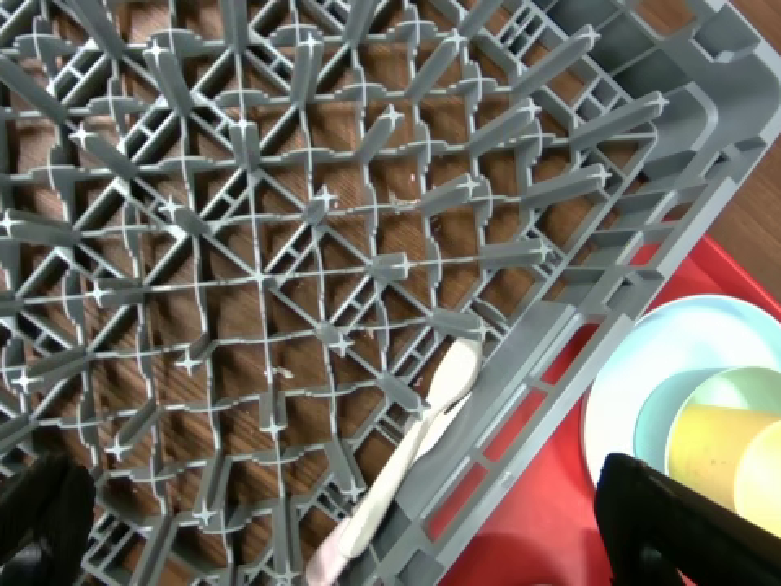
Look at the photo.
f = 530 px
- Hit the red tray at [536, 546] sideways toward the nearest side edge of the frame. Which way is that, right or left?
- right
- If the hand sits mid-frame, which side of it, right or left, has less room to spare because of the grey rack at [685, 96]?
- right
